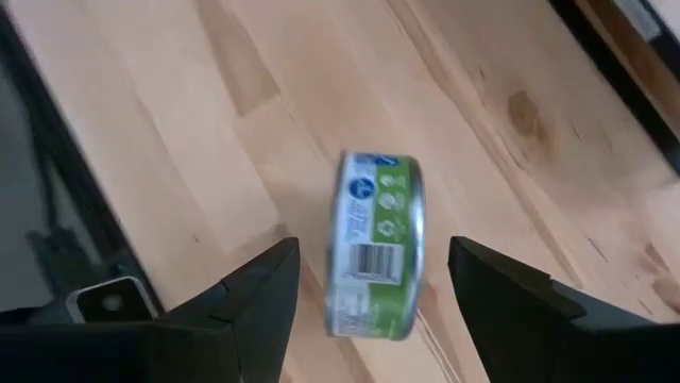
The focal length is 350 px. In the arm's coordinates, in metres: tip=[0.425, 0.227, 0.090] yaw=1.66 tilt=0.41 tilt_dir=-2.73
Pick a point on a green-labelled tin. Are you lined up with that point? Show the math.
Green-labelled tin: at (374, 262)
Going straight down, the gripper lands at: (380, 246)
Error right in the picture ≈ -0.003 m
Error up in the picture ≈ -0.006 m
Picture right, in the arm's axes = (cos(yaw), sin(yaw)) = (cos(1.66), sin(1.66)) = (-0.089, 0.996)
Picture up, in the arm's axes = (-sin(yaw), cos(yaw)) = (-0.996, -0.089)
Move = error right * picture right + error up * picture up = -0.003 * (-0.089, 0.996) + (-0.006) * (-0.996, -0.089) = (0.006, -0.002) m
New position = tip + move = (0.425, 0.227) + (0.006, -0.002) = (0.431, 0.225) m
Length of the move = sqrt(0.006^2 + (-0.002)^2) = 0.006 m
Lined up (within 0.02 m)? 0.006 < 0.02, so yes
